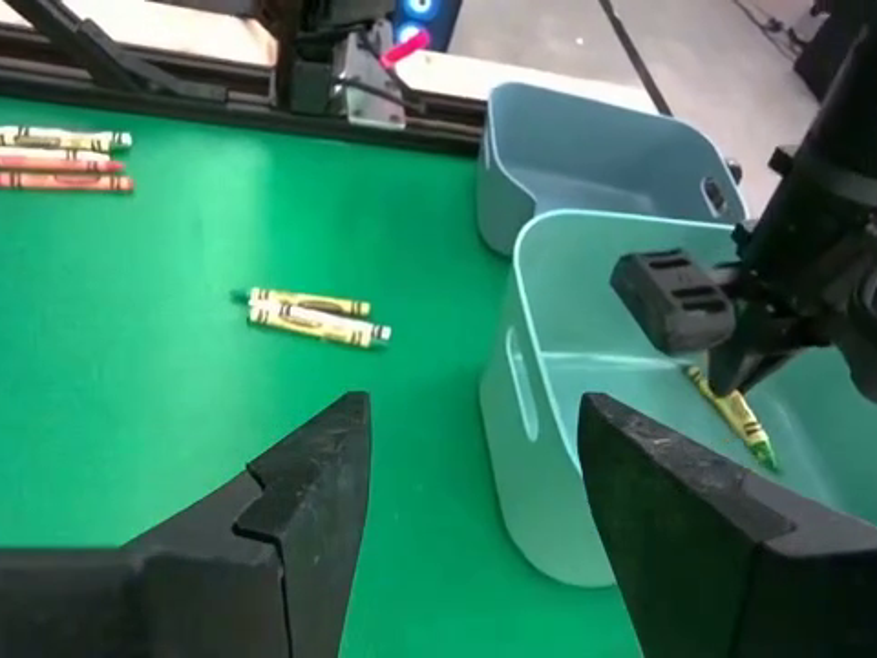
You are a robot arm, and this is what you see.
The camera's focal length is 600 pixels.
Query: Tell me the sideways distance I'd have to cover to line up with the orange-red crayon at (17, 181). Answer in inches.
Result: Left by 11.6 inches
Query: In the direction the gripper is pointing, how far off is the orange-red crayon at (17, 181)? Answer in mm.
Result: 314 millimetres
